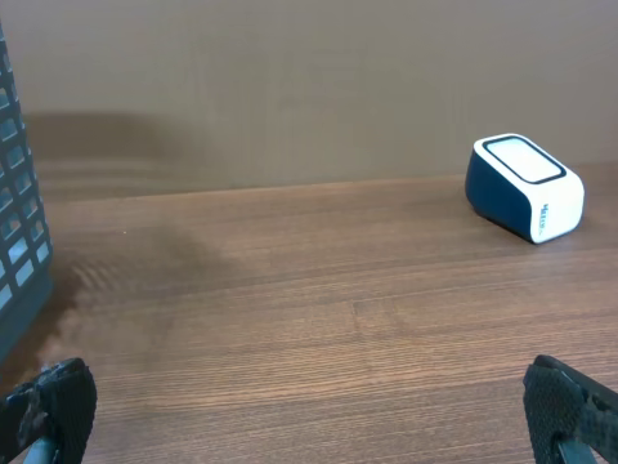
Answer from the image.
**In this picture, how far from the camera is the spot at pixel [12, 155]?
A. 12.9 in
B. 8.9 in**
A

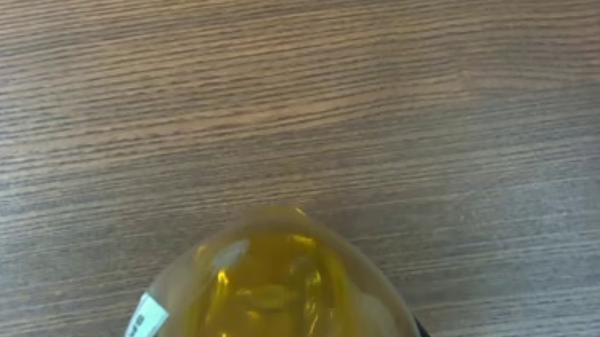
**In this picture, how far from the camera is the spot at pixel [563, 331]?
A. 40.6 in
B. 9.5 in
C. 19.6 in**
B

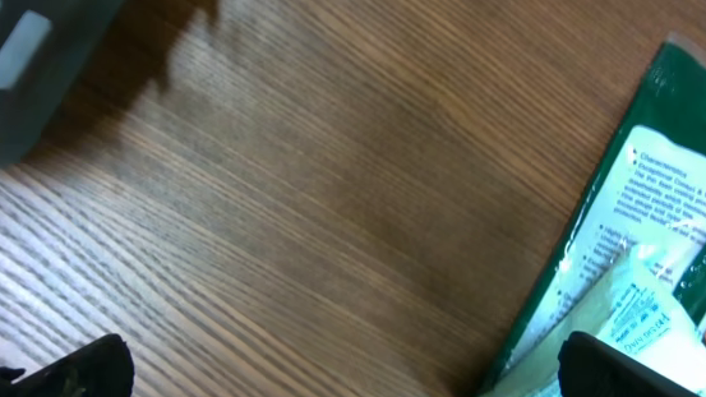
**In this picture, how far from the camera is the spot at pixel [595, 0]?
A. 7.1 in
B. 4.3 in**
A

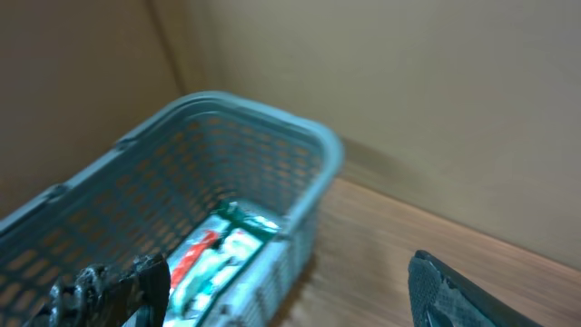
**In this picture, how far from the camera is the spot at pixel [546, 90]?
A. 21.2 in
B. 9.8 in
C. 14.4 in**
C

